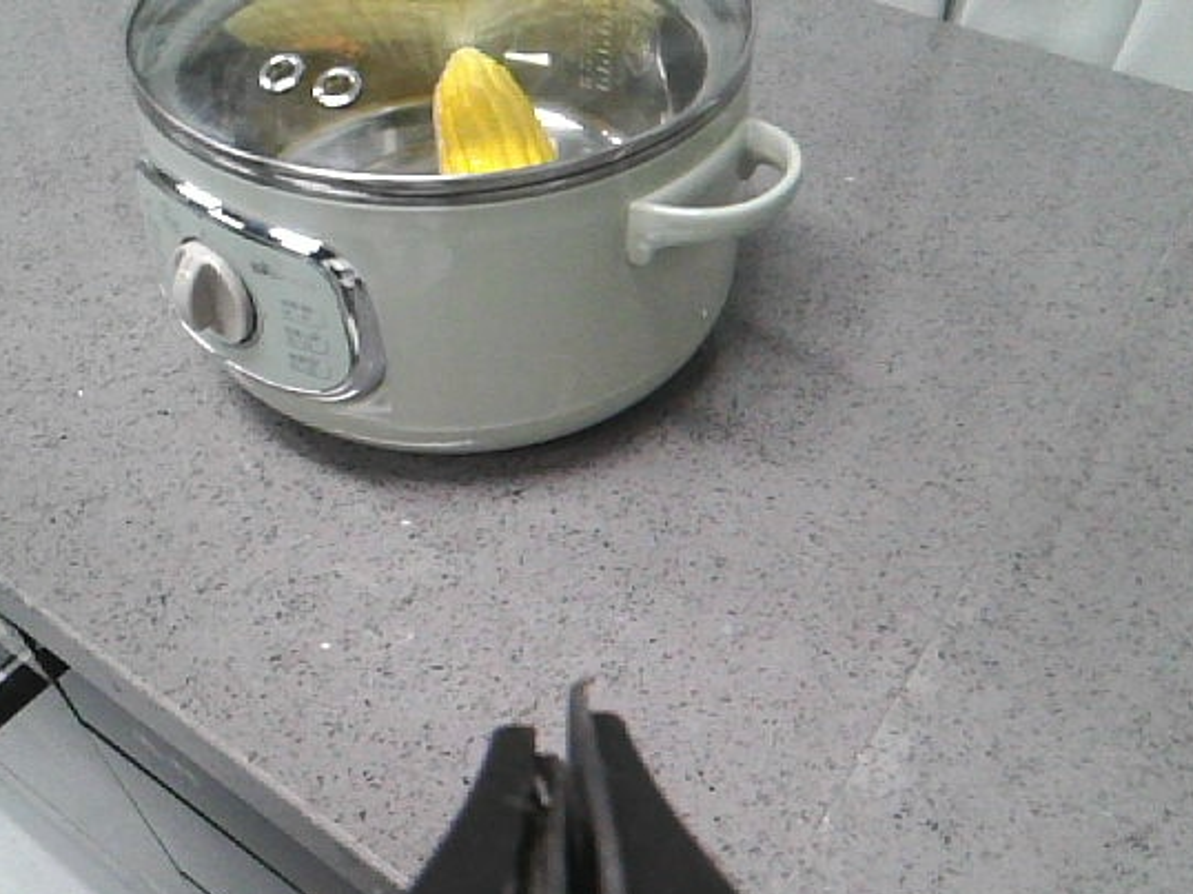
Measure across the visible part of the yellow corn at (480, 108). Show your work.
Physical size ≈ 4.2 cm
Opposite edges: (435, 114), (530, 103)
Apparent size = √((530 − 435)² + (114 − 103)²) = 96 px
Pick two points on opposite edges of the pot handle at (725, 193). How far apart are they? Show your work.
Physical size ≈ 7.1 cm
Opposite edges: (633, 261), (794, 143)
Apparent size = √((794 − 633)² + (261 − 143)²) = 200 px
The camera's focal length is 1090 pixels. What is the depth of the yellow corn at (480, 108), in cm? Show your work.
Distance from the camera = focal length × physical size / apparent size = 1090 × 4.2 / 96 = 47.7 cm
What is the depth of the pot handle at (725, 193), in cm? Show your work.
Distance from the camera = focal length × physical size / apparent size = 1090 × 7.1 / 200 = 38.7 cm
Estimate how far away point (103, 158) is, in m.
0.61
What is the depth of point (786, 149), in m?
0.39
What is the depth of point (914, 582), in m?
0.41
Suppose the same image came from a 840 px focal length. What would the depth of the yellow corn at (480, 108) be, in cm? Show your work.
Distance from the camera = focal length × physical size / apparent size = 840 × 4.2 / 96 = 36.8 cm
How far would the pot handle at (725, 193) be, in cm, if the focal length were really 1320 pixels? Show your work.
Distance from the camera = focal length × physical size / apparent size = 1320 × 7.1 / 200 = 46.9 cm
